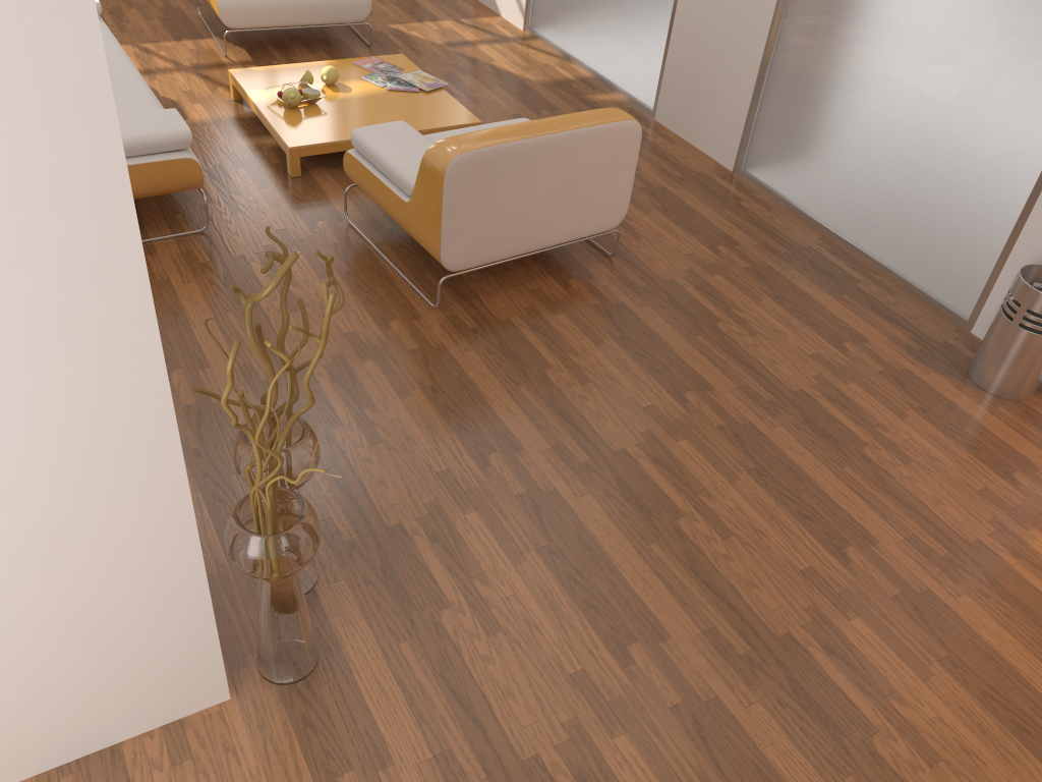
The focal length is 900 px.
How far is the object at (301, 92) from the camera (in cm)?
452.5
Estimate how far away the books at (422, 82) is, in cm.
489.1
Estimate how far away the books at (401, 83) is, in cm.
486.0
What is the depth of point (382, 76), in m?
4.897
